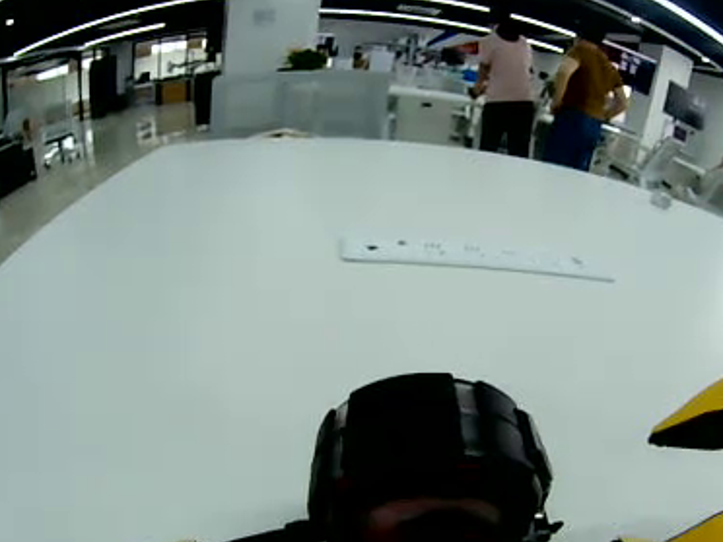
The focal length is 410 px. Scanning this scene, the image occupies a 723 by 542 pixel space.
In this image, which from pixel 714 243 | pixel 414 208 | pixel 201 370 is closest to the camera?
pixel 201 370

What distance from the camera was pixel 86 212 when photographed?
0.502 metres

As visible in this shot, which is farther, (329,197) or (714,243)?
(714,243)

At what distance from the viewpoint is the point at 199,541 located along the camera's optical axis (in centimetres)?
14.8

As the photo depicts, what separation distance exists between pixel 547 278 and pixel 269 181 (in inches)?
15.82

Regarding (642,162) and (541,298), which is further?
(642,162)

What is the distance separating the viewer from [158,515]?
0.513 feet

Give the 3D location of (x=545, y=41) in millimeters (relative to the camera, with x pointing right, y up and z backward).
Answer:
(2526, 3608, -5092)

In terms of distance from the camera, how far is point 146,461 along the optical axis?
0.601ft

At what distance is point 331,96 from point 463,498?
1.042m

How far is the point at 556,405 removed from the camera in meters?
0.230

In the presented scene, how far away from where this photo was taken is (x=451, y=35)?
5.506m

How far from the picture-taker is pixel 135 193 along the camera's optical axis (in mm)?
559

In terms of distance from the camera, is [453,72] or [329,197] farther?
[453,72]

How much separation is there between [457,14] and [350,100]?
5.736m

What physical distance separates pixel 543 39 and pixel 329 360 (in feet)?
21.560

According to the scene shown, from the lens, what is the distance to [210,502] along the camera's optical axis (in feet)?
0.547

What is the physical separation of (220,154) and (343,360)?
624mm

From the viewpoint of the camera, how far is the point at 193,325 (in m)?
0.287

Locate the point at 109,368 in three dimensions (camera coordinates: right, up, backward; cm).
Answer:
(-17.7, -5.7, -24.3)

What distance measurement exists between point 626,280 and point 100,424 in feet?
1.676

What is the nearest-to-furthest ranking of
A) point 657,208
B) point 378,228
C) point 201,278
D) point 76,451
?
point 76,451 < point 201,278 < point 378,228 < point 657,208

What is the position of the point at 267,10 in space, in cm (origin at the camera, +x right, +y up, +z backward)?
(-125.4, 322.5, -425.0)
